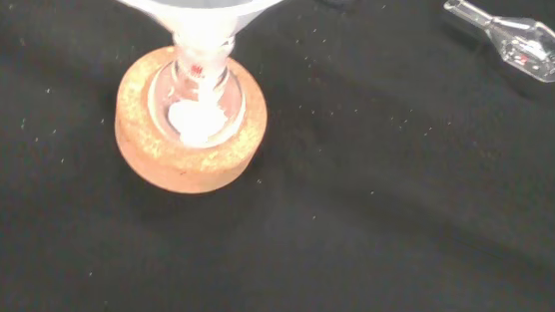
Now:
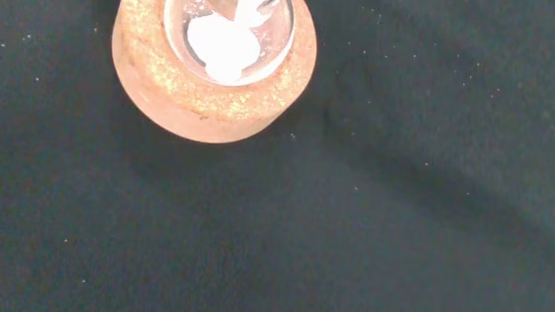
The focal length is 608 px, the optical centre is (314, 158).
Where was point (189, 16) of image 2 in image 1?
[164, 103]
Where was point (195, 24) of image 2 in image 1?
[173, 108]
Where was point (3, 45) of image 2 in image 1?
[36, 139]
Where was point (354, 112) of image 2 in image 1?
[308, 158]
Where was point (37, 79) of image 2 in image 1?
[62, 160]
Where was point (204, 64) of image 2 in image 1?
[179, 134]
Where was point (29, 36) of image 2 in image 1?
[55, 131]
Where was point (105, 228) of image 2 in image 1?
[118, 264]
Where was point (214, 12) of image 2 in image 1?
[181, 98]
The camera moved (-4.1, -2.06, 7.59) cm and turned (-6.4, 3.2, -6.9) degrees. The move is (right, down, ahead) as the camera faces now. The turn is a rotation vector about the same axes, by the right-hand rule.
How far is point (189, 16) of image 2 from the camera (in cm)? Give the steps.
In image 1: (164, 103)
Lens distortion: small
Without the rotation = (164, 103) rotated by (6.4, -3.2, 6.9) degrees = (137, 12)
Disparity in x = 137 - 189 = -52 px
Pixels from centre = 137 - 314 = -177 px
Depth = (focal length · move right - pixels from centre · move ahead) / disparity = (608 · (-4.1) - (-177) · 7.59) / (-52) = (-2492.8 - (-1343.43)) / (-52) = -1149.37 / (-52) = 22.1 cm
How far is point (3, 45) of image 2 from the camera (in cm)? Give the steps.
In image 1: (36, 139)
Lens distortion: small
Without the rotation = (36, 139) rotated by (6.4, -3.2, 6.9) degrees = (-1, 32)
Disparity in y = 32 - 45 = -13 px
Pixels from centre = 32 - 158 = -126 px
Depth = (focal length · move down - pixels from centre · move ahead) / disparity = (608 · (-2.06) - (-126) · 7.59) / (-13) = (-1252.48 - (-956.34)) / (-13) = -296.14 / (-13) = 22.8 cm
